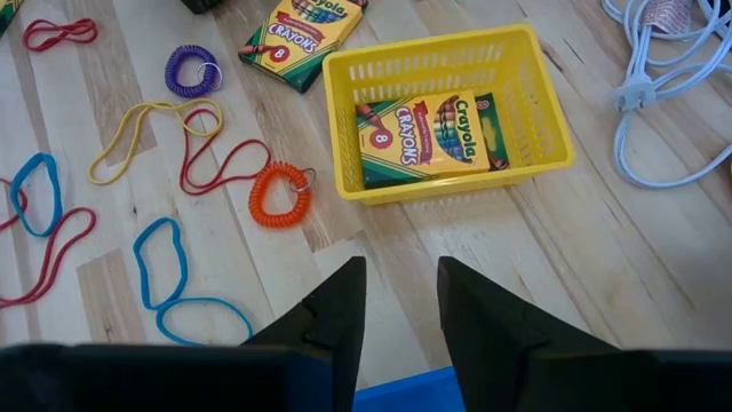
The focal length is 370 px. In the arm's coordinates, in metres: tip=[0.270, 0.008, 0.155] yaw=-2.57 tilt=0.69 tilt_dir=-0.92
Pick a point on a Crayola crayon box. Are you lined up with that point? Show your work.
Crayola crayon box: at (305, 29)
Where the gripper would land if lowered straight down: (397, 309)
Error right in the image ≈ -0.077 m
Error up in the image ≈ 0.243 m
Image right, in the arm's axes = (cos(yaw), sin(yaw)) = (cos(-2.57), sin(-2.57)) = (-0.841, -0.541)
Image up, in the arm's axes = (-sin(yaw), cos(yaw)) = (0.541, -0.841)
Move = error right × image right + error up × image up = -0.077 × (-0.841, -0.541) + 0.243 × (0.541, -0.841) = (0.196, -0.163) m
Target = tip + move = (0.270, 0.008) + (0.196, -0.163) = (0.466, -0.155) m
Length of the move = √(0.196² + (-0.163)²) = 0.255 m
Lined up (within 0.02 m)? 0.255 ≥ 0.02, so no
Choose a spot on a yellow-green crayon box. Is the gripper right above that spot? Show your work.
Yellow-green crayon box: at (420, 133)
Where the gripper would land if lowered straight down: (397, 309)
Error right in the image ≈ 0.020 m
Error up in the image ≈ 0.133 m
Image right, in the arm's axes = (cos(yaw), sin(yaw)) = (cos(-2.57), sin(-2.57)) = (-0.841, -0.541)
Image up, in the arm's axes = (-sin(yaw), cos(yaw)) = (0.541, -0.841)
Move = error right × image right + error up × image up = 0.020 × (-0.841, -0.541) + 0.133 × (0.541, -0.841) = (0.055, -0.123) m
Target = tip + move = (0.270, 0.008) + (0.055, -0.123) = (0.325, -0.115) m
Length of the move = √(0.055² + (-0.123)²) = 0.135 m
Lined up (within 0.02 m)? 0.135 ≥ 0.02, so no
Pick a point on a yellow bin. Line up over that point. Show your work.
Yellow bin: at (488, 61)
Where the gripper would land if lowered straight down: (397, 309)
Error right in the image ≈ 0.075 m
Error up in the image ≈ 0.183 m
Image right, in the arm's axes = (cos(yaw), sin(yaw)) = (cos(-2.57), sin(-2.57)) = (-0.841, -0.541)
Image up, in the arm's axes = (-sin(yaw), cos(yaw)) = (0.541, -0.841)
Move = error right × image right + error up × image up = 0.075 × (-0.841, -0.541) + 0.183 × (0.541, -0.841) = (0.036, -0.194) m
Target = tip + move = (0.270, 0.008) + (0.036, -0.194) = (0.306, -0.186) m
Length of the move = √(0.036² + (-0.194)²) = 0.197 m
Lined up to begin with (within 0.02 m)? 0.197 ≥ 0.02, so no
